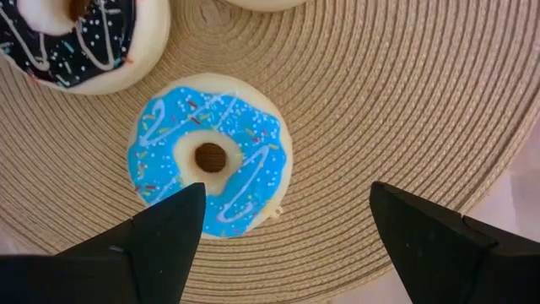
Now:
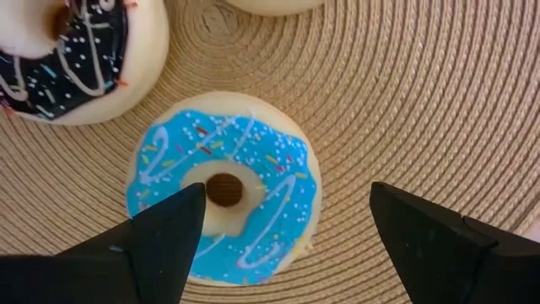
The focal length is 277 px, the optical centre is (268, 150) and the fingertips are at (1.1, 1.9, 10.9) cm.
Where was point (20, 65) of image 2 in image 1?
[44, 40]
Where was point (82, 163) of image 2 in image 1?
[89, 128]
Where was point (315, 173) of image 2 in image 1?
[286, 146]
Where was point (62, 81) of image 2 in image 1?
[78, 56]
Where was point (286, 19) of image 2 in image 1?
[272, 14]
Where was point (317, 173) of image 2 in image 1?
[288, 146]
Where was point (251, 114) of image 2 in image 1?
[235, 93]
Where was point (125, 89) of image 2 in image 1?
[130, 66]
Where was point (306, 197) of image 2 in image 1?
[277, 165]
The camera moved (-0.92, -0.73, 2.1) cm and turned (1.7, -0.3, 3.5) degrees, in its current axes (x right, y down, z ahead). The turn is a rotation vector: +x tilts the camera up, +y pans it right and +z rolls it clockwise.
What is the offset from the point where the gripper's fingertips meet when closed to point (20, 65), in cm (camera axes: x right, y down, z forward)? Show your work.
In image 1: (44, 40)
Lens distortion: small
Corrected for the turn = (44, 40) rotated by (-1.7, 0.3, -3.5) degrees = (43, 63)
Shift in x = 43 - 20 = 23 px
Pixels from centre = 43 - 268 = -225 px
Depth = (focal length * move right - pixels from centre * move ahead) / shift = (277 * (-0.92) - (-225) * 2.1) / 23 = (-254.84 - (-472.5)) / 23 = 217.66 / 23 = 9.5 cm
Right of the camera ~ -8.7 cm
Down from the camera ~ -2.9 cm
Offset = (right, down, depth) - fingertips = (-8.7, -2.9, 9.5) - (1.1, 1.9, 10.9) = (-9.8, -4.8, -1.4) cm
If I closed now, would that point be between the fingertips? no
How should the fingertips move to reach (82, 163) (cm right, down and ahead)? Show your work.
In image 1: (89, 128)
Lens distortion: small
Corrected for the turn = (89, 128) rotated by (-1.7, 0.3, -3.5) degrees = (91, 147)
Shift in y = 147 - 163 = -16 px
Pixels from centre = 147 - 150 = -3 px
Depth = (focal length * move down - pixels from centre * move ahead) / shift = (277 * (-0.73) - (-3) * 2.1) / (-16) = (-202.21 - (-6.3)) / (-16) = -195.91 / (-16) = 12.2 cm
Right of the camera = (x - centre x) * depth / focal length = (82 - 268) * 12.2 / 277 = -8.2 cm
Down from the camera = (y - centre y) * depth / focal length = (163 - 150) * 12.2 / 277 = 0.6 cm
Offset = (right, down, depth) - fingertips = (-8.2, 0.6, 12.2) - (1.1, 1.9, 10.9) = (-9.3, -1.3, 1.3) cm
If I closed now, would that point be between the fingertips? no
